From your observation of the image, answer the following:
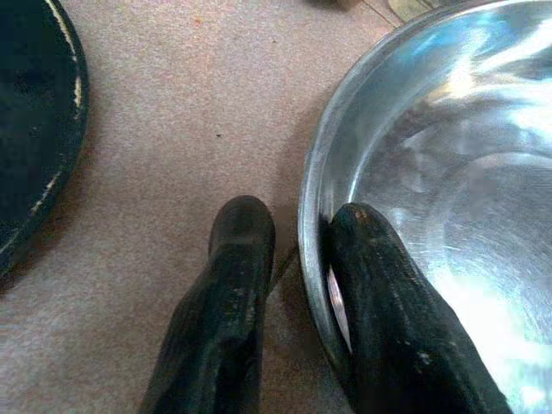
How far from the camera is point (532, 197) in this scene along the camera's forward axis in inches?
4.89

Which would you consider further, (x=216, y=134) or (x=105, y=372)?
(x=216, y=134)

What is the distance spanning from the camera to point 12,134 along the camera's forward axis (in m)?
0.09

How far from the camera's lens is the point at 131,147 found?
109 millimetres

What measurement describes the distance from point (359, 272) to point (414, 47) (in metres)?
0.09

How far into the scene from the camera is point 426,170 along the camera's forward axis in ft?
0.40

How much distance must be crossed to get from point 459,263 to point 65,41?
5.34 inches

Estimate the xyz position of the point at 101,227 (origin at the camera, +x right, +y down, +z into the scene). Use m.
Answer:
(-0.048, 0.005, 0.096)

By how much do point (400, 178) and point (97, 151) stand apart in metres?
0.10

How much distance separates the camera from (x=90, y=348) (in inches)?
3.29

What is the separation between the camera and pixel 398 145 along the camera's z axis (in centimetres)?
12.4

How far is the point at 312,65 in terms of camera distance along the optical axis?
0.489ft

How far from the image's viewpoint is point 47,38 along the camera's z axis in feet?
0.32

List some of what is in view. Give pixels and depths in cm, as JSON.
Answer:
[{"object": "bowl", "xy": [431, 172], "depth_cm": 12.2}]

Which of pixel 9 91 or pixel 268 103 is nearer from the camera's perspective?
pixel 9 91

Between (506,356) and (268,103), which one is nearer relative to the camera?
(506,356)

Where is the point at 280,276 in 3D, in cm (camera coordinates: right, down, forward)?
(0.1, 2.0, 10.3)

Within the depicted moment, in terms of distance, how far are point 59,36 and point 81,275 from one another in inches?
2.72
